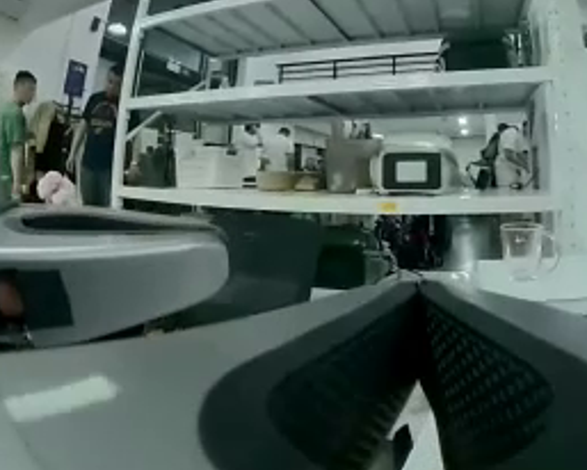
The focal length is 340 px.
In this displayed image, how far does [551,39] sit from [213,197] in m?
1.369

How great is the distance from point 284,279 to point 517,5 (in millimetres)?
1396

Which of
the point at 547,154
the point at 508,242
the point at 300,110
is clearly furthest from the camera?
the point at 300,110

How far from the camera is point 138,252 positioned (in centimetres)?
12.4

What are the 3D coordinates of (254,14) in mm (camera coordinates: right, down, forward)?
(-242, -963, 1420)

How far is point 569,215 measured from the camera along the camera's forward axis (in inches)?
32.40

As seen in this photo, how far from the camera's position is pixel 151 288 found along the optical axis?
131mm

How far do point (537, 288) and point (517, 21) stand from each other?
1383 millimetres

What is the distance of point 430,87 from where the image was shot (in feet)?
3.200

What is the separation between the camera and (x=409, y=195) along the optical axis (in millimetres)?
1202

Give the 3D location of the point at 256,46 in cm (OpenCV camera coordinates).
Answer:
(-27.2, -105.0, 187.5)

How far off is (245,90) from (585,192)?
4.809ft

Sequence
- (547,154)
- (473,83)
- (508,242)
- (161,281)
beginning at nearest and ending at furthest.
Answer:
1. (161,281)
2. (508,242)
3. (473,83)
4. (547,154)

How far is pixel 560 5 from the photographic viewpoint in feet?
3.173

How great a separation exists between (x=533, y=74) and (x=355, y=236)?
0.934 meters

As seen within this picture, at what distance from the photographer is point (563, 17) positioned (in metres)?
0.974

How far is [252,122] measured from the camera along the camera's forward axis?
2.078 m

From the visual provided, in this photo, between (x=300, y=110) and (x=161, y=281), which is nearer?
(x=161, y=281)

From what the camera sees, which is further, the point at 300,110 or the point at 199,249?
the point at 300,110

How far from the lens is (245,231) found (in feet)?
3.893

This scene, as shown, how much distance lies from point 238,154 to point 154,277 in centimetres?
187.8

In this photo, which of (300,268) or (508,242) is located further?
(300,268)

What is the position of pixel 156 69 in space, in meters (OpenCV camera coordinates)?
(-2.425, -2.518, 5.525)
